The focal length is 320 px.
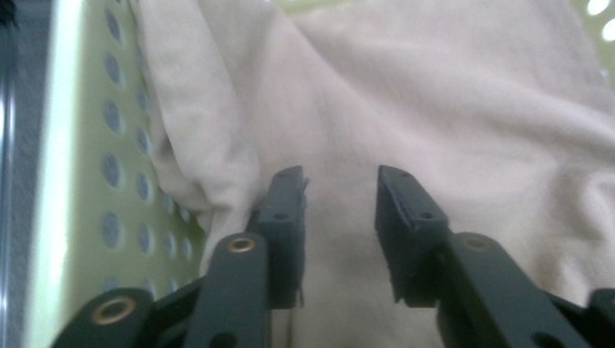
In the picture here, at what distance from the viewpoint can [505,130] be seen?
0.406 ft

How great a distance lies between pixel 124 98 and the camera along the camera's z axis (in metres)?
0.08

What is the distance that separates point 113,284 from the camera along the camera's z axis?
0.206 feet

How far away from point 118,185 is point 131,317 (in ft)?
0.14

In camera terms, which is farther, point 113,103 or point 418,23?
point 418,23

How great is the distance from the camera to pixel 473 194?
0.11 meters

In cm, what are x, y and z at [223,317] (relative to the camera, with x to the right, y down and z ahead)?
(-1.3, 2.3, 5.2)

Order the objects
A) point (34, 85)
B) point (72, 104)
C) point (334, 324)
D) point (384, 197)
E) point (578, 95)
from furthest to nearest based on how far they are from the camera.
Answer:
point (34, 85) → point (578, 95) → point (334, 324) → point (384, 197) → point (72, 104)

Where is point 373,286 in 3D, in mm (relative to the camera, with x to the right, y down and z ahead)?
(21, 35, 102)

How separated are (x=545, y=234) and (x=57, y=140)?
0.460ft

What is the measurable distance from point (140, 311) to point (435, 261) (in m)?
0.06

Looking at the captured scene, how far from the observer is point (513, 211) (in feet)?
0.37

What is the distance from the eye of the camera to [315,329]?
0.372 feet

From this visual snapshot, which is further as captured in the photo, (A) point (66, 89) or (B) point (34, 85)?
(B) point (34, 85)

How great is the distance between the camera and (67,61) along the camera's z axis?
0.238 ft

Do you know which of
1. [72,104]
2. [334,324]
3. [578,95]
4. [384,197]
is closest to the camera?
[72,104]

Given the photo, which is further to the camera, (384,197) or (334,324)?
(334,324)

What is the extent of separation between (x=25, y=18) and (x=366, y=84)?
49.34 inches

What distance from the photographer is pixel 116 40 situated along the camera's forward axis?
3.11 inches

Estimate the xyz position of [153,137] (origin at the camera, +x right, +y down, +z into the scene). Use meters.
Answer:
(-0.042, -0.010, 0.088)

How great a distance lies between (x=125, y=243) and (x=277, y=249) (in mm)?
36

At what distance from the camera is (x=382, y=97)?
137mm

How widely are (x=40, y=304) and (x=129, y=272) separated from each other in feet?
0.06
